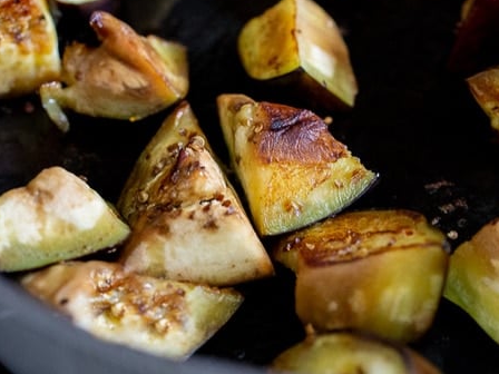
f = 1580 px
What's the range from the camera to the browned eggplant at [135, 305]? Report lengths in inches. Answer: 12.1 inches
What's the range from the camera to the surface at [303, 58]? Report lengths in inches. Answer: 13.9 inches
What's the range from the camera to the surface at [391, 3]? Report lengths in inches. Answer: 15.5 inches
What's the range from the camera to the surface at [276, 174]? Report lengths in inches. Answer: 13.0 inches
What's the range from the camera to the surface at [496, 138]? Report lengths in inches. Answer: 13.9 inches
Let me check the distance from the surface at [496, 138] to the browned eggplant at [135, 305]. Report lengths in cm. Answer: 9.3 centimeters
